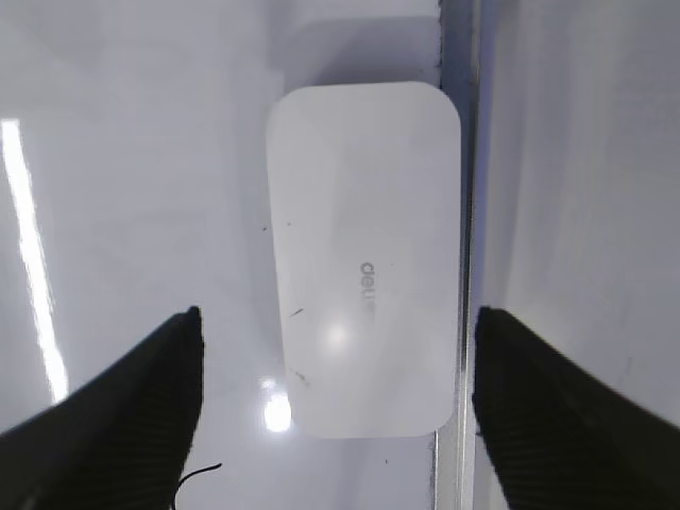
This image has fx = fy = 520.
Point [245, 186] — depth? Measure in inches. ~8 in.
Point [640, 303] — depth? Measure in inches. ~8 in.
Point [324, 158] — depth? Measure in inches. ~6 in.
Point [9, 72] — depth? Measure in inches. ~7 in.
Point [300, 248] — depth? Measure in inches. ~7 in.
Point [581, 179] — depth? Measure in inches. ~8 in.
